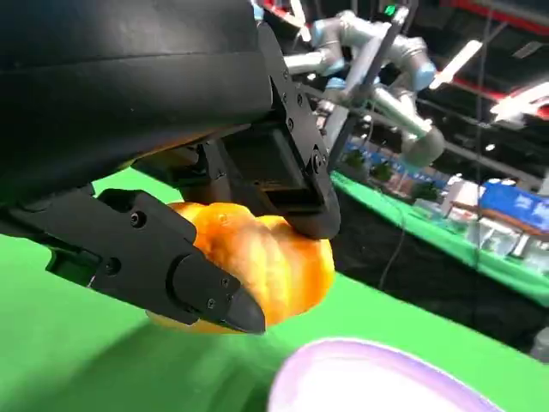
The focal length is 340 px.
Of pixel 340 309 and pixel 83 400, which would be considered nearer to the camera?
pixel 83 400

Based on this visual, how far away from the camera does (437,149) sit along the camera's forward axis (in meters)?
1.455

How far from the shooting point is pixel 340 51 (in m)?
1.638

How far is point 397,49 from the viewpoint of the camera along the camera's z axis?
1628 millimetres

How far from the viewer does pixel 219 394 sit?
17.6 cm

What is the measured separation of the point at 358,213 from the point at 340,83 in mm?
867

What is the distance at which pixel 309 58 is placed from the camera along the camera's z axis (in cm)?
160.1

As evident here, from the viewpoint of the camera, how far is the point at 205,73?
7.1 centimetres

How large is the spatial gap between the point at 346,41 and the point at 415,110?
1.569 feet

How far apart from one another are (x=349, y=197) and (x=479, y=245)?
33.1cm

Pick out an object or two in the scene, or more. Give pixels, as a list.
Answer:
- roll [265, 267]

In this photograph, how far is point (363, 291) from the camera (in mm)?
445

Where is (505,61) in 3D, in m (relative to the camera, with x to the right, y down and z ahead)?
(3.380, -2.187, 4.981)

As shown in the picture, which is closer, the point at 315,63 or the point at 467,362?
the point at 467,362

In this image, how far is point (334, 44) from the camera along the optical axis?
1623 millimetres

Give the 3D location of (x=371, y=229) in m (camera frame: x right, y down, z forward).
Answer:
(0.219, 0.054, 0.809)

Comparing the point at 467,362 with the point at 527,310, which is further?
the point at 527,310

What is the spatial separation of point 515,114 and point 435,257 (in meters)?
5.694
